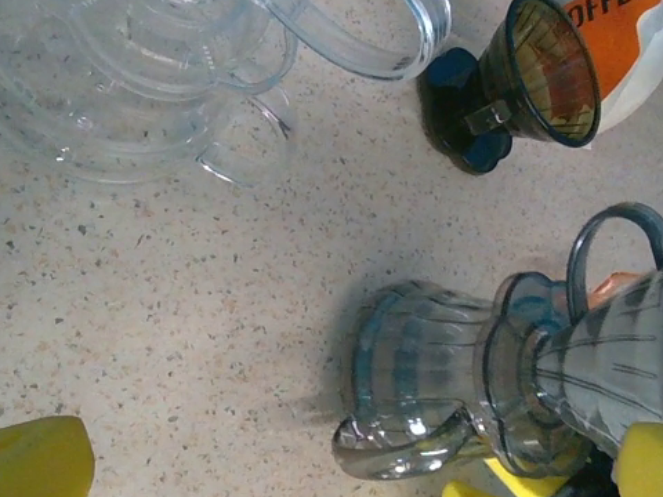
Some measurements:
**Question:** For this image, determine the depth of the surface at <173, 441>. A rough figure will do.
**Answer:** Looks like 24 centimetres.

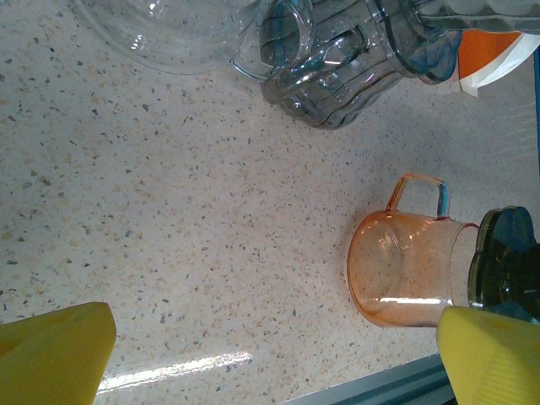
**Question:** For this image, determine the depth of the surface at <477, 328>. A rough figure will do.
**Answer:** Looks like 8 centimetres.

